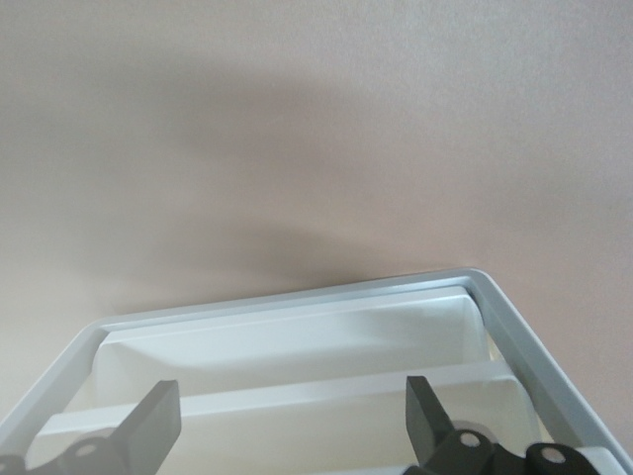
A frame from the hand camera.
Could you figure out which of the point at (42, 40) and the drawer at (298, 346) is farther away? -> drawer at (298, 346)
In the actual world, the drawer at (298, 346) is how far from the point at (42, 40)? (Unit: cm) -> 22.9
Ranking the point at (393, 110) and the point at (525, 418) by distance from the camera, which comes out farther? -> point at (393, 110)
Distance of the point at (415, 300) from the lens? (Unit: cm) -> 24.5
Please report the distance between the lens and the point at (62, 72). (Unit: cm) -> 20.7
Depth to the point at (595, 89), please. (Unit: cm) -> 20.8
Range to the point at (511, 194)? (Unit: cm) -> 23.6
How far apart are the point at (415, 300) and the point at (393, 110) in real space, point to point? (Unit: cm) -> 11.7
